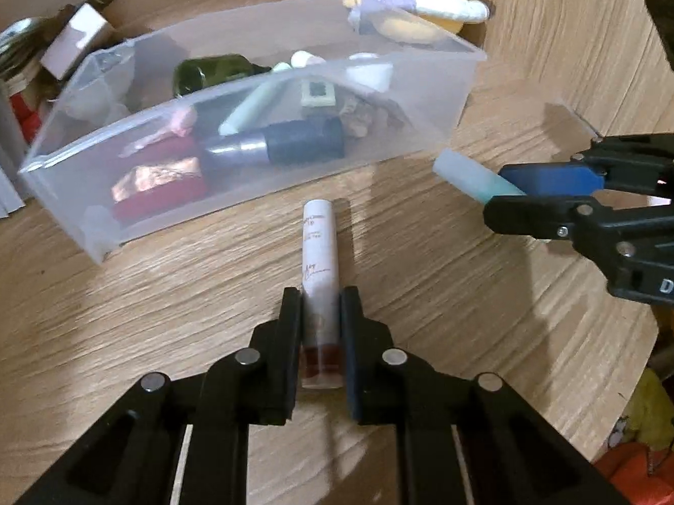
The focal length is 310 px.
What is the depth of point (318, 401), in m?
0.110
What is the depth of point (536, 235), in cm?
10.9
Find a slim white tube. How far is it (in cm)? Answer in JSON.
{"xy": [321, 265], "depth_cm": 12.6}
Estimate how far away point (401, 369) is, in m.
0.072
